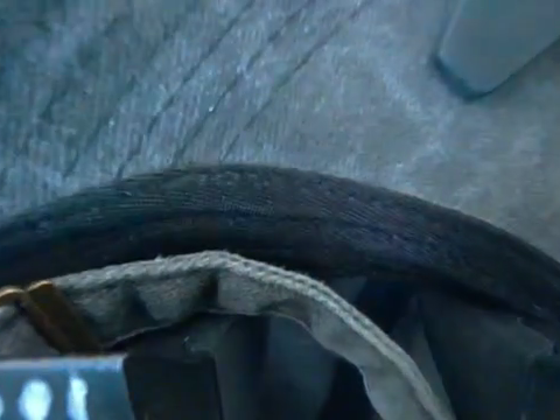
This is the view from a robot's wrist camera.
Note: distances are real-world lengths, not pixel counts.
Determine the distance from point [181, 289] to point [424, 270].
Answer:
Straight line: 0.056 metres.
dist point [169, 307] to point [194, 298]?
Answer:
Approximately 0.007 metres.
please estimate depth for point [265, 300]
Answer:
It's roughly 0.084 metres from the lens.
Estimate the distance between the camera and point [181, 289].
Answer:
Estimated at 0.084 metres.
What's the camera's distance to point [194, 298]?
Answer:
0.085 metres.
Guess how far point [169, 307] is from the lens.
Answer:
It's roughly 0.087 metres from the lens.
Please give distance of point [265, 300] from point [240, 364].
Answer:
I get 0.015 metres.
